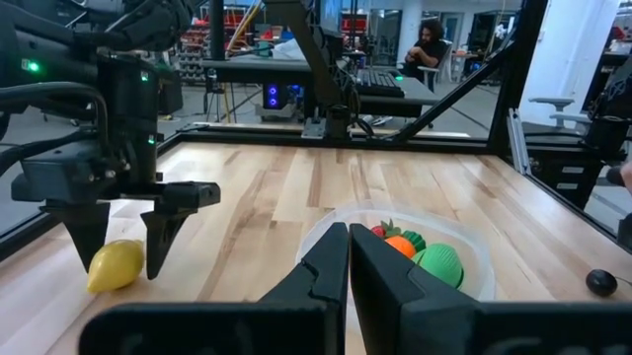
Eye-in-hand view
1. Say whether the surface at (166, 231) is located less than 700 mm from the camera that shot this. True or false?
true
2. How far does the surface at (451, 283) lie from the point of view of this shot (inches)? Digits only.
10.8
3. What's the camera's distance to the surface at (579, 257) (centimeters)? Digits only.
38.3
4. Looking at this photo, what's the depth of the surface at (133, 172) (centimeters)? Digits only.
28.7
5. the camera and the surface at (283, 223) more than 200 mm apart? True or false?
true
